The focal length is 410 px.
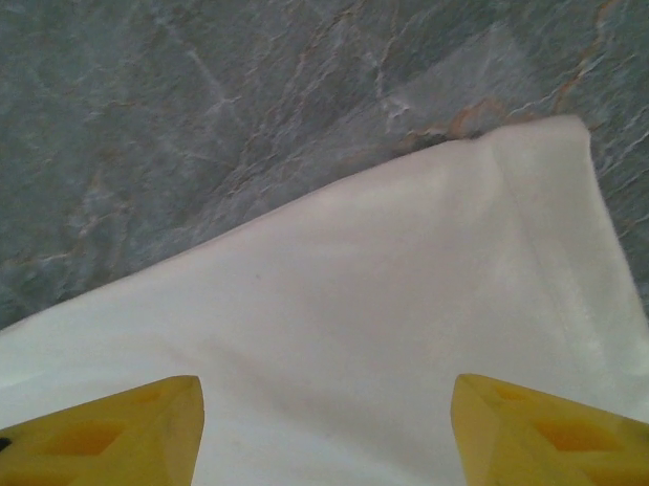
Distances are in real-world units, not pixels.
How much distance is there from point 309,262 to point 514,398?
3.22 inches

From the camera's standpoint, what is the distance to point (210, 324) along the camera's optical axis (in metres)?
0.16

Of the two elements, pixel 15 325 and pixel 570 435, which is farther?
pixel 15 325

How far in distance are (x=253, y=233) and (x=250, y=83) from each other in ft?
0.17

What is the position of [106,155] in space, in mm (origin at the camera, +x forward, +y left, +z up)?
(158, 85, 34)

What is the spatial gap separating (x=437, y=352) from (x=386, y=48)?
3.93 inches

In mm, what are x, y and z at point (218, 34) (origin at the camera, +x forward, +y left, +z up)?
(138, 36, 71)

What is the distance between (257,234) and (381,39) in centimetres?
7.6

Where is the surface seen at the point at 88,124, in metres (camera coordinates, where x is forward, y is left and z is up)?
(0.157, 0.092, 0.046)

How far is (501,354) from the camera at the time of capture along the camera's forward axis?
0.435 ft

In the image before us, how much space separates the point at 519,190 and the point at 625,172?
2.8cm

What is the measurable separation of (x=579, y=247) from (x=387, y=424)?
8.7cm

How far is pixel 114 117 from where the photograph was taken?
0.506 ft

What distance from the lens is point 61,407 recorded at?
0.611ft

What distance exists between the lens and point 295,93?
5.33 inches

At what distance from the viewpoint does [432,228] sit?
0.432 ft

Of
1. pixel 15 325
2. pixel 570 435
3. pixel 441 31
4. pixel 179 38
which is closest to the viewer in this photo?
pixel 570 435

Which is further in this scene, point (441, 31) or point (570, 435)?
point (441, 31)

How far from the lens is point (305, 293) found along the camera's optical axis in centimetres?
14.6

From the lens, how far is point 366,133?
0.433 feet

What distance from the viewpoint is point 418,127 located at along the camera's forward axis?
128 millimetres

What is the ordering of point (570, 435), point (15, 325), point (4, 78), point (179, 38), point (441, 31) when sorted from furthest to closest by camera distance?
point (15, 325), point (4, 78), point (179, 38), point (441, 31), point (570, 435)
